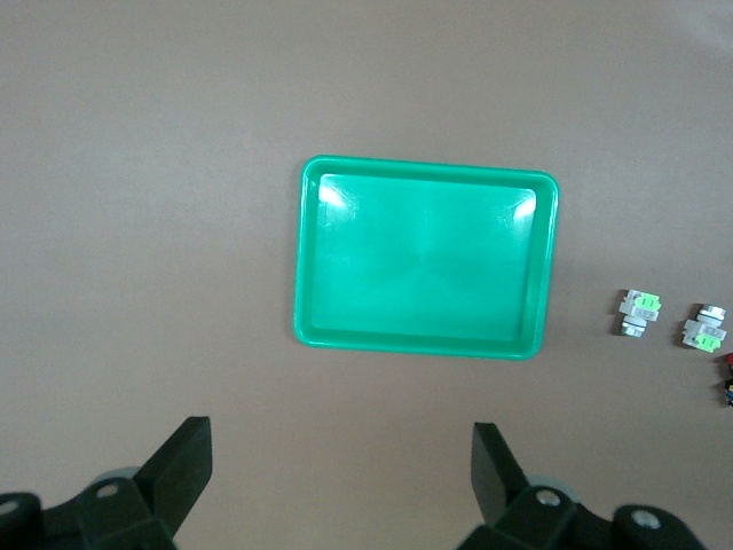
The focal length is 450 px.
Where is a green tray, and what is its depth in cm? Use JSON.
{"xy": [426, 258], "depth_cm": 60.8}
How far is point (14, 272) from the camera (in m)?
0.600
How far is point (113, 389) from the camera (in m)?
0.624
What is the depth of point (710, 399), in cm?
64.4
